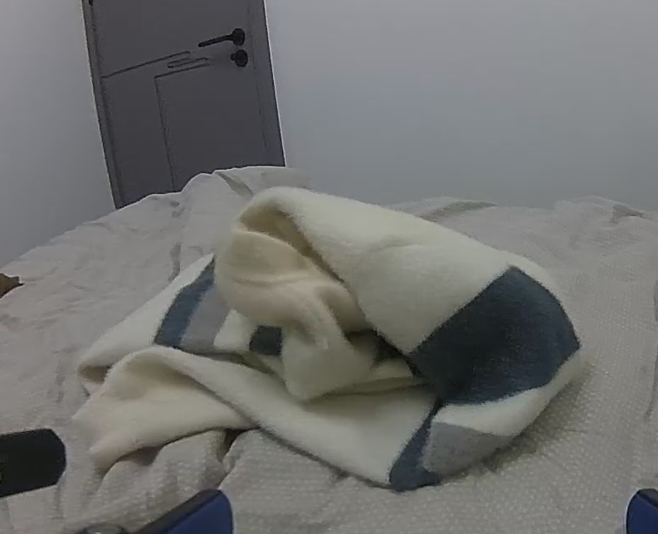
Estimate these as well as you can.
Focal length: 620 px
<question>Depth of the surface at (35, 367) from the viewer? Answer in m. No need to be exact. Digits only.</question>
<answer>0.69</answer>
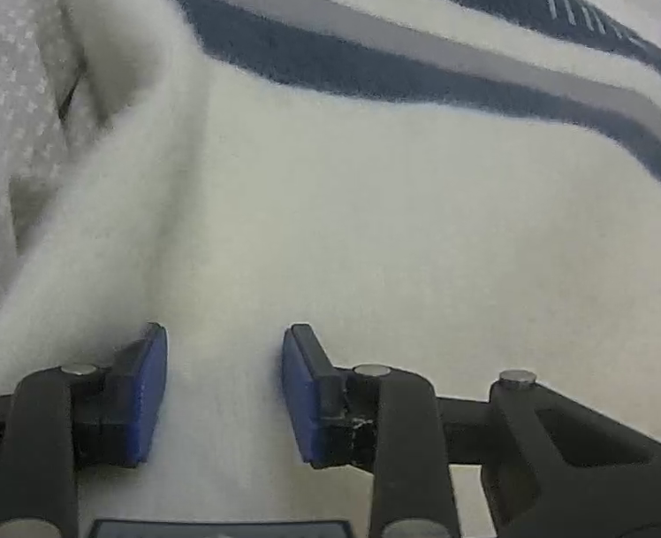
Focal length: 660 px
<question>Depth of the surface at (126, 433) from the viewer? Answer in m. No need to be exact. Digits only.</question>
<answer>0.10</answer>
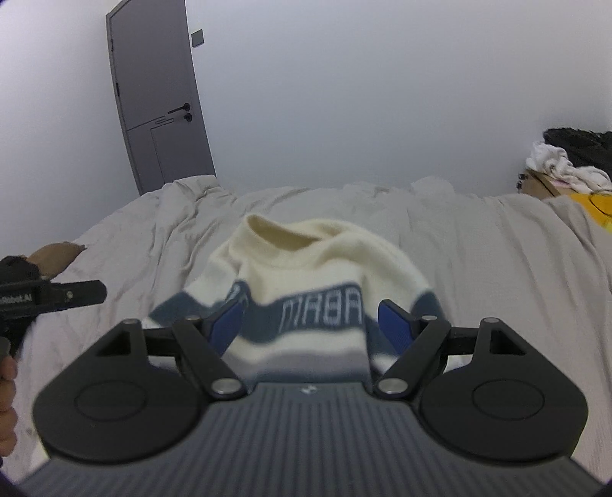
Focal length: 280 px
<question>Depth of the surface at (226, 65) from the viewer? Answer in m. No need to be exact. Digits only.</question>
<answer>1.27</answer>
